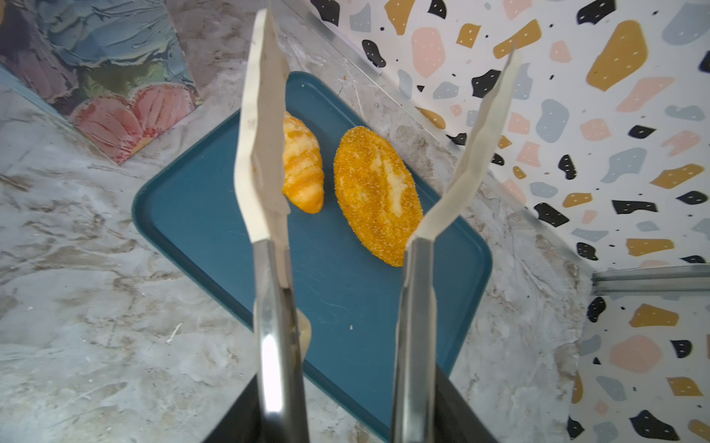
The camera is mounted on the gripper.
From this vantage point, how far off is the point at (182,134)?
0.281 meters
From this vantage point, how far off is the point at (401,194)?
0.277 meters
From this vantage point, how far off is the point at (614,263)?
0.432 meters
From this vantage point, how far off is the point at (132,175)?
0.256 meters
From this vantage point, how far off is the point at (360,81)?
0.380 meters
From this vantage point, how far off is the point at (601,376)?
0.404 meters
